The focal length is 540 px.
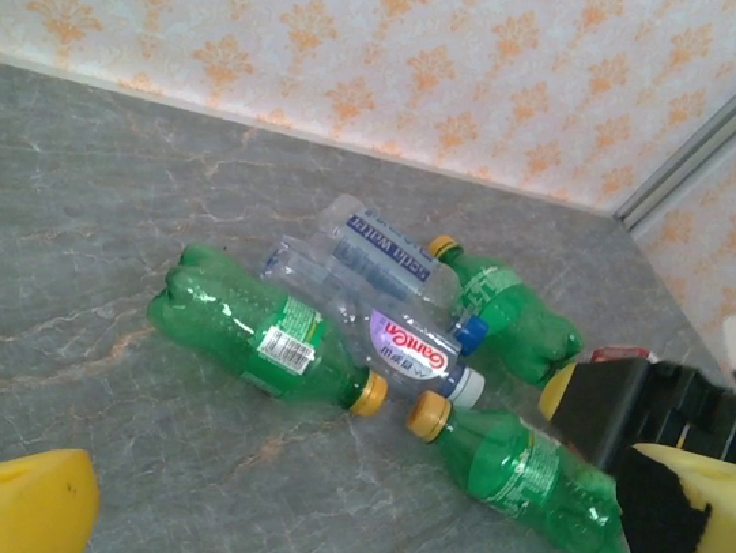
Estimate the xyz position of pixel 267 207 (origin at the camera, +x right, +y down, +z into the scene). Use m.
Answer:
(-0.089, -0.061, 0.471)

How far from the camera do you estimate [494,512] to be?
14.62 inches

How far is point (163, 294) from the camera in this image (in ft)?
1.025

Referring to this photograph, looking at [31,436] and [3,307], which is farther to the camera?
[3,307]

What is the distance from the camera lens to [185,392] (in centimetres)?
32.8

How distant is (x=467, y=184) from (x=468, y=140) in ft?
0.195

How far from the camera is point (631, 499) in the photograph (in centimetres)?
9.0

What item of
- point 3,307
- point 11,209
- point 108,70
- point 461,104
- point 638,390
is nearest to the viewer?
point 638,390

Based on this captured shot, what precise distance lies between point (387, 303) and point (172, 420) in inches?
6.39

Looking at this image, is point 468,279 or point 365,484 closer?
point 365,484

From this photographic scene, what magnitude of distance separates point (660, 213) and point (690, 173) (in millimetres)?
68

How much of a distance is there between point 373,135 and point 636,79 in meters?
0.327

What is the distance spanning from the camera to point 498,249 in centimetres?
59.4

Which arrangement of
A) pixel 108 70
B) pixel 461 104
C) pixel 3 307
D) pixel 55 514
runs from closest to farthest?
1. pixel 55 514
2. pixel 3 307
3. pixel 108 70
4. pixel 461 104

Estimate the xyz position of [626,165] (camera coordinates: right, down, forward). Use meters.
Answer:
(0.366, -0.157, 0.769)

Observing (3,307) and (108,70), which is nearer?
(3,307)

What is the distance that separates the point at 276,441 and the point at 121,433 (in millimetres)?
92

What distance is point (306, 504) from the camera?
12.49 inches

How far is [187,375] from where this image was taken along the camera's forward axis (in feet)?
1.102

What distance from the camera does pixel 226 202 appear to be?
0.454m

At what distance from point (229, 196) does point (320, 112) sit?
7.56 inches

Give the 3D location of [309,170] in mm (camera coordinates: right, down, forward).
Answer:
(-59, -106, 535)

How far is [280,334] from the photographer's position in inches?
12.52
